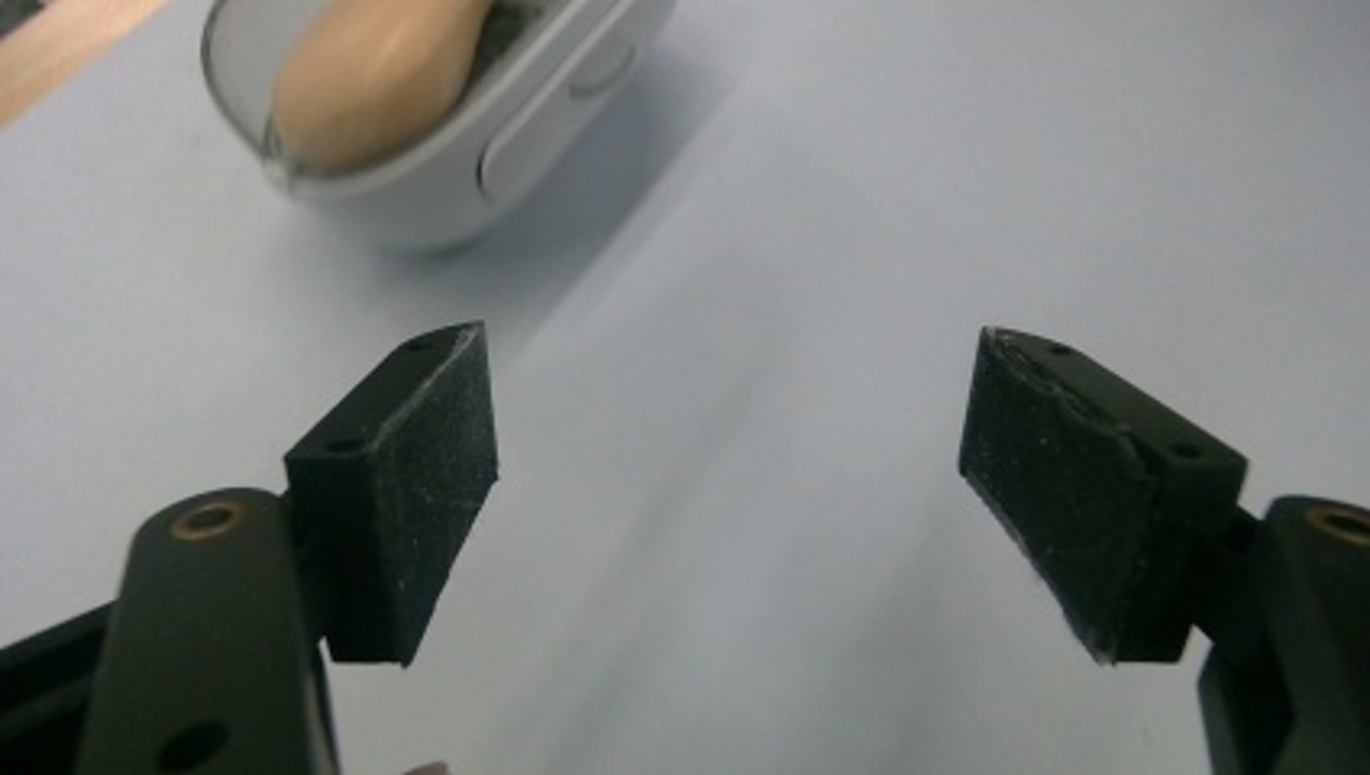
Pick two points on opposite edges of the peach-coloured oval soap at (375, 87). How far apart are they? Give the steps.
Real size ≈ 4.4 cm
Edge pixels: (276, 87), (463, 87)
Size in pixels = 463 - 276 = 187 px
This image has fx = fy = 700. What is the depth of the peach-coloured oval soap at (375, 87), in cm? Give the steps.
Distance = focal length · real size / size in pixels = 700 · 4.4 / 187 = 16.5 cm
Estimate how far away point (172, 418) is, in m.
0.195
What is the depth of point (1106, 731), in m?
0.167
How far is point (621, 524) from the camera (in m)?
0.184
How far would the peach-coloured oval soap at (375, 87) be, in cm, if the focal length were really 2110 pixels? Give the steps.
Distance = focal length · real size / size in pixels = 2110 · 4.4 / 187 = 49.6 cm
